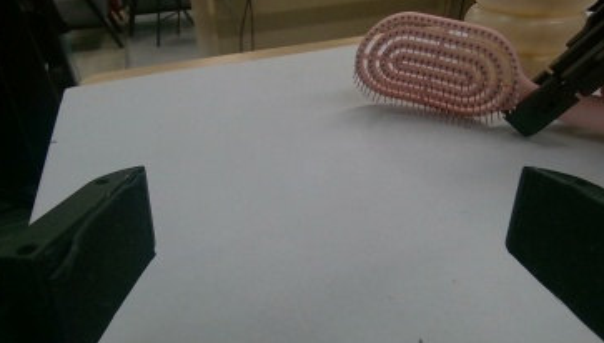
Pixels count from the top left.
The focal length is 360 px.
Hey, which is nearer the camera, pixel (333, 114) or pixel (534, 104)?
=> pixel (534, 104)
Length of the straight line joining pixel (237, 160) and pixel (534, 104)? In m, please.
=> roughly 0.211 m
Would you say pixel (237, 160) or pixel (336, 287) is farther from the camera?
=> pixel (237, 160)
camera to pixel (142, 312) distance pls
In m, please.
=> roughly 0.152 m
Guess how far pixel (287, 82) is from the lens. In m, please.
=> roughly 0.373 m
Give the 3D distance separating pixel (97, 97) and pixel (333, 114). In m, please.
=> roughly 0.232 m
